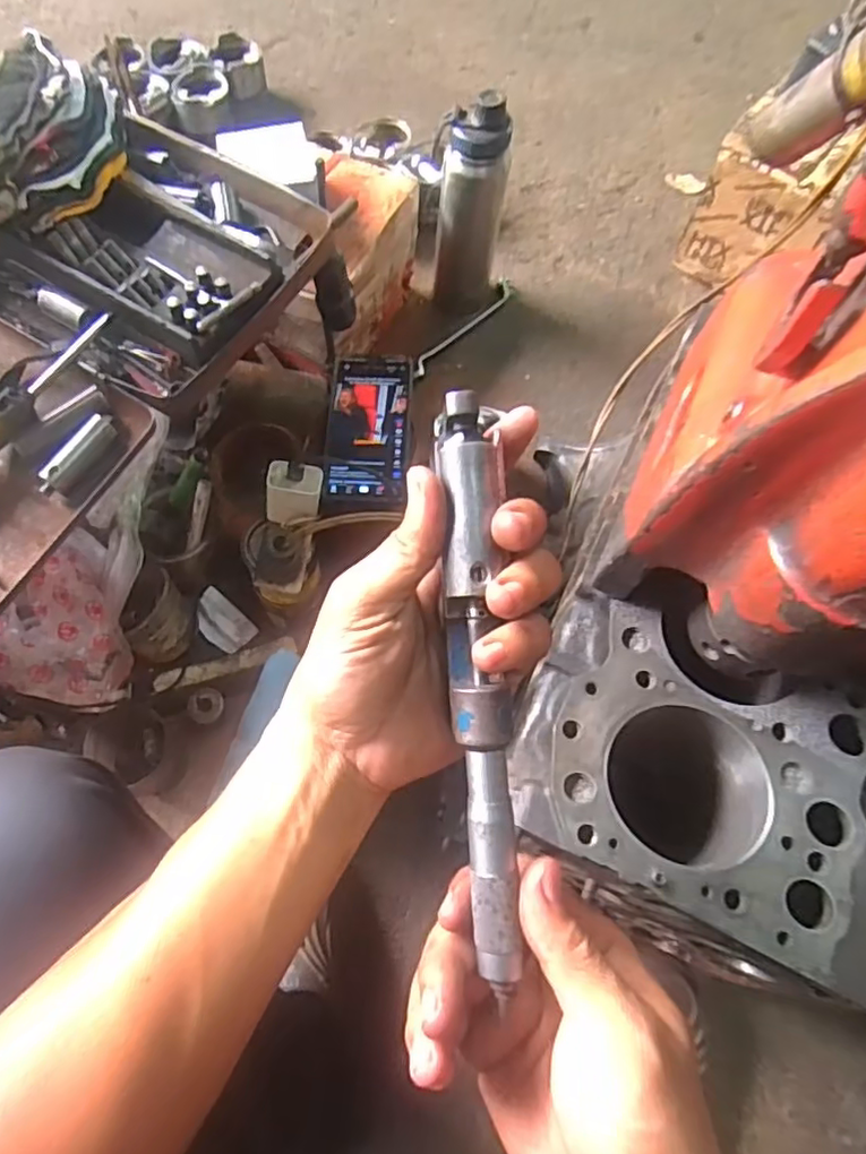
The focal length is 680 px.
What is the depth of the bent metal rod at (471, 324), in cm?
94.9
